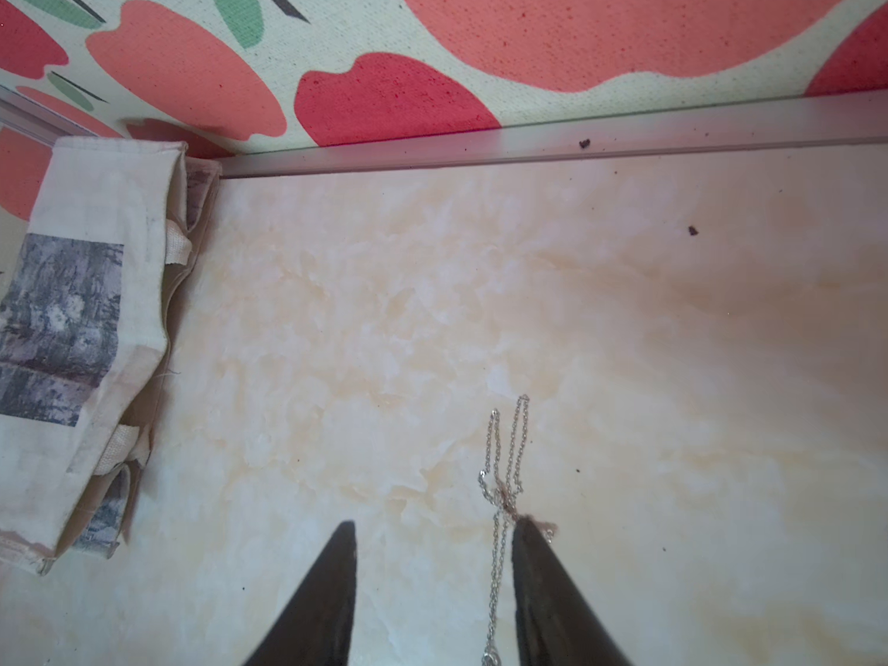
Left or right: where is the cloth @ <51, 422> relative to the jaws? left
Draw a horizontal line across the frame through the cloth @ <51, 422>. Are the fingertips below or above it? below
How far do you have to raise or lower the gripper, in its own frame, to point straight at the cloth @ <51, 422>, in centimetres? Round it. 14 down
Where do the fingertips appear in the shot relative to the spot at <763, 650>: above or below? above
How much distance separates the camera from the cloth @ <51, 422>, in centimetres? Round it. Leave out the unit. 35
